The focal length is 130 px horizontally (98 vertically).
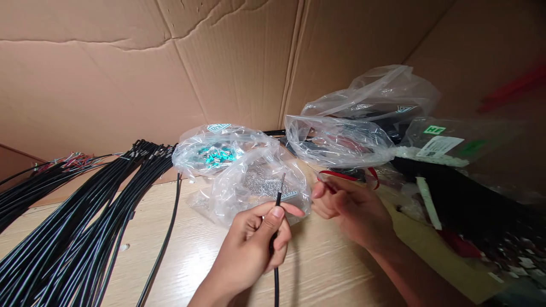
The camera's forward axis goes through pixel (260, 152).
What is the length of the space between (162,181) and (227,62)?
0.411m

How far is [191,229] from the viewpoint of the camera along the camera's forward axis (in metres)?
0.268

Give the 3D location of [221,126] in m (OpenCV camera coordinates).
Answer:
(-0.106, -0.092, 0.364)

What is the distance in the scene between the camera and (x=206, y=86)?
12.83 inches

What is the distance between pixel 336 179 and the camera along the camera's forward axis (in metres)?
0.173

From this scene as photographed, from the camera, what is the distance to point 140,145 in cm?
38.4

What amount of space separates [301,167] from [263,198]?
0.167 meters

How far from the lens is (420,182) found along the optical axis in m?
0.301

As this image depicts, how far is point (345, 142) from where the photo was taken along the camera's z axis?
413 mm

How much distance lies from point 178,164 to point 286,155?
0.322 metres

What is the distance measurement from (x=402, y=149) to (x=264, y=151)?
388mm

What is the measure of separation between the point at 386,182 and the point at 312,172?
188mm

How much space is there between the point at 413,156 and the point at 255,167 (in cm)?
40.6

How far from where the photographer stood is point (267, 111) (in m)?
0.435

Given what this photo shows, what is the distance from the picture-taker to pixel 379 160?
28.8 cm

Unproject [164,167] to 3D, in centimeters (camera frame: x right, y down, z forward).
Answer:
(-26.3, 5.6, 36.8)

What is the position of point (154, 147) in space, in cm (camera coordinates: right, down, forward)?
(-32.5, -1.7, 40.9)

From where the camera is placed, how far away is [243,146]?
0.457 m
